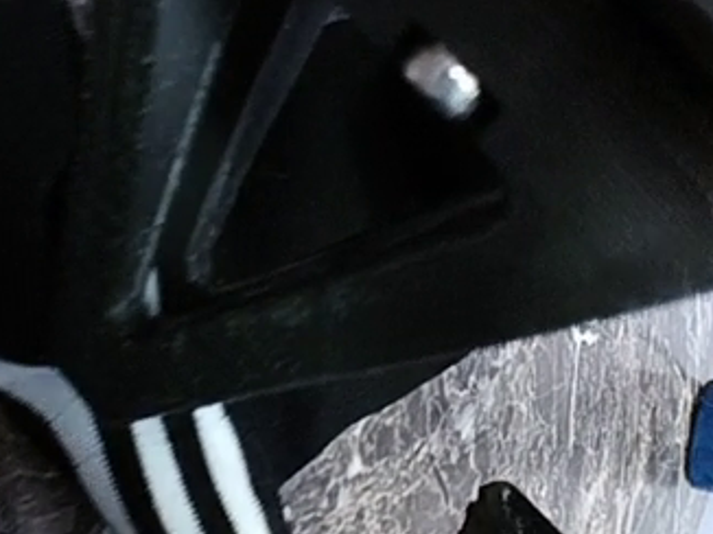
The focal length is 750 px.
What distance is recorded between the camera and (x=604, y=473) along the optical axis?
0.33 metres

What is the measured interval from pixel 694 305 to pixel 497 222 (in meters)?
0.48

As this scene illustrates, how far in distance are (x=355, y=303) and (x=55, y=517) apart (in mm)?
65

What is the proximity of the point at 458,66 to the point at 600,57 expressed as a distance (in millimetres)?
10

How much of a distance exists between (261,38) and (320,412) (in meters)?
0.09

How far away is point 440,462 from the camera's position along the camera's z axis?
0.639 ft

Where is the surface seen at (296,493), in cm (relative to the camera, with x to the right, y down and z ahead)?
(-1.1, 4.6, 14.7)

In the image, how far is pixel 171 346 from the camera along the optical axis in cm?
8.1

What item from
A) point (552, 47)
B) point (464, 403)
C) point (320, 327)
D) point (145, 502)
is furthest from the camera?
point (464, 403)

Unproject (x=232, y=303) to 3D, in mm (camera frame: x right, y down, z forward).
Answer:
(-13, 4, 78)

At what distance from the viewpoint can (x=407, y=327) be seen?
6.7cm

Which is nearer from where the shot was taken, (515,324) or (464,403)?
(515,324)

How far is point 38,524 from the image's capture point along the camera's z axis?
9.9cm

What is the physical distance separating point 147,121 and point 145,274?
1.9cm

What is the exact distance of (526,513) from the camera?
8.9cm

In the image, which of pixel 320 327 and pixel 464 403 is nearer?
pixel 320 327

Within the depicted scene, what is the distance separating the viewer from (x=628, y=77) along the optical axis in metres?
0.04

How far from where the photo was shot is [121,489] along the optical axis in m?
0.10

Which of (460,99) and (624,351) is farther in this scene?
(624,351)

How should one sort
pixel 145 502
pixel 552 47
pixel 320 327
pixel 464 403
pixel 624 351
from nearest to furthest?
pixel 552 47 → pixel 320 327 → pixel 145 502 → pixel 464 403 → pixel 624 351

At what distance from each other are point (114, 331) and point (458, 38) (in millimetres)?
54

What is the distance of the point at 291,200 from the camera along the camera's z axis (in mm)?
134

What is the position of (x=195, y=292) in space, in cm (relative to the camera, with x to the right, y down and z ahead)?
(-1.8, 0.3, 8.4)
